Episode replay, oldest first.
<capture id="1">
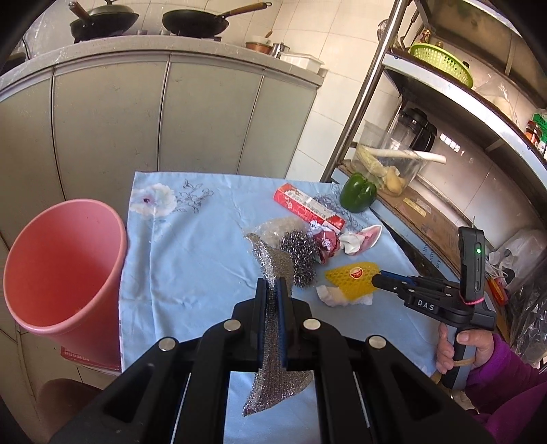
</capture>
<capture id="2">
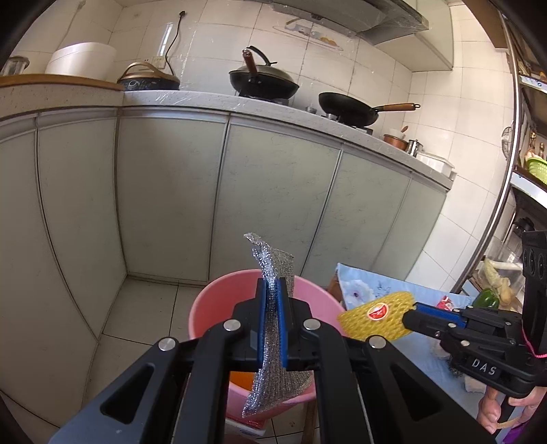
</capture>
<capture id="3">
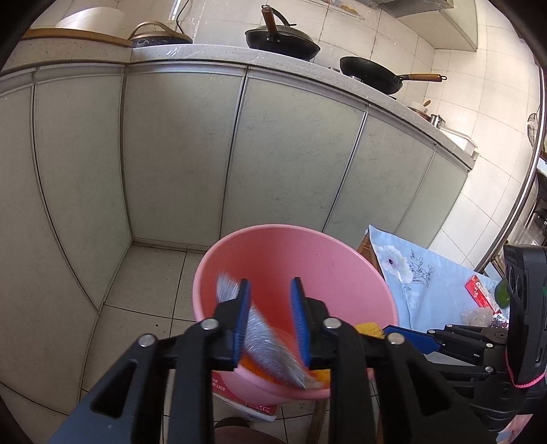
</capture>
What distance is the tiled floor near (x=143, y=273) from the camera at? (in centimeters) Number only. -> 69.6
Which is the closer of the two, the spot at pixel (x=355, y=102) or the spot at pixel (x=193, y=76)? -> spot at pixel (x=193, y=76)
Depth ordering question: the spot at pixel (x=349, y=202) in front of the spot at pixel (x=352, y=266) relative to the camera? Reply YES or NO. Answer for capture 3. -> NO
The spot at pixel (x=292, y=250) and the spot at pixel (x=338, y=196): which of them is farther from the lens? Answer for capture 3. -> spot at pixel (x=338, y=196)
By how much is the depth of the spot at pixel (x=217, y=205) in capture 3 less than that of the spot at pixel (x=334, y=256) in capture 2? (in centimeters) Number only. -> 19.9
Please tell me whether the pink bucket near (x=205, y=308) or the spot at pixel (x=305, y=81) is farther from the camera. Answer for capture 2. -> spot at pixel (x=305, y=81)
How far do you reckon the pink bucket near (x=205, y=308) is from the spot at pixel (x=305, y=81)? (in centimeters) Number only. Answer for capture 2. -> 126.8
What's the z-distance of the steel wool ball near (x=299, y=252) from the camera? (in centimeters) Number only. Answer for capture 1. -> 25.2
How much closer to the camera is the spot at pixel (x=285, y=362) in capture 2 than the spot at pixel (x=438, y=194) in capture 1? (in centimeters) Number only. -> 59.5
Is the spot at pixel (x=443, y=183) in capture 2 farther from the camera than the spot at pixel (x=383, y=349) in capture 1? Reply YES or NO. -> YES
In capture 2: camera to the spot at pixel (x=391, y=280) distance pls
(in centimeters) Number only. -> 40.3
